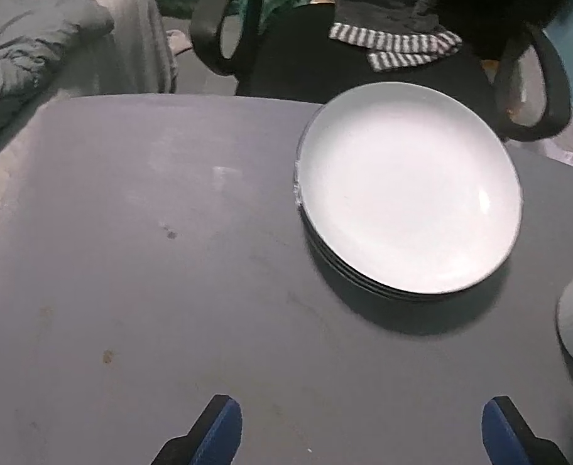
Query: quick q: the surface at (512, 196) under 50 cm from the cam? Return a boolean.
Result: true
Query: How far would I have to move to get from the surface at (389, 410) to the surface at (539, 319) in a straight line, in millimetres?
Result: around 157 mm
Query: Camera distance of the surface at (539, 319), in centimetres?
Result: around 27.2 cm
